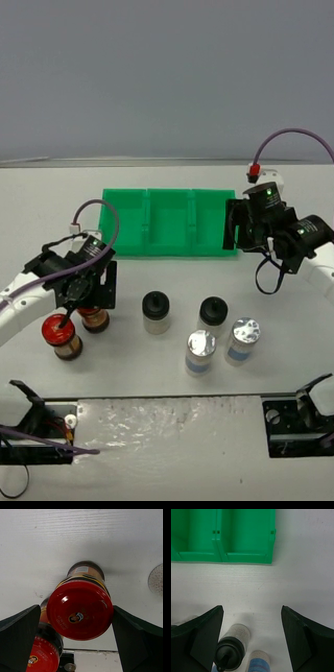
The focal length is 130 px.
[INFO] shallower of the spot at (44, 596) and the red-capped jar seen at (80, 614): red-capped jar seen at (80, 614)
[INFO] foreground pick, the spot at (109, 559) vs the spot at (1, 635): spot at (1, 635)
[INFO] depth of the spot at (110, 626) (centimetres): 29
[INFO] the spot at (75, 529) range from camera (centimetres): 22
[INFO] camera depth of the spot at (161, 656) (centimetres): 6
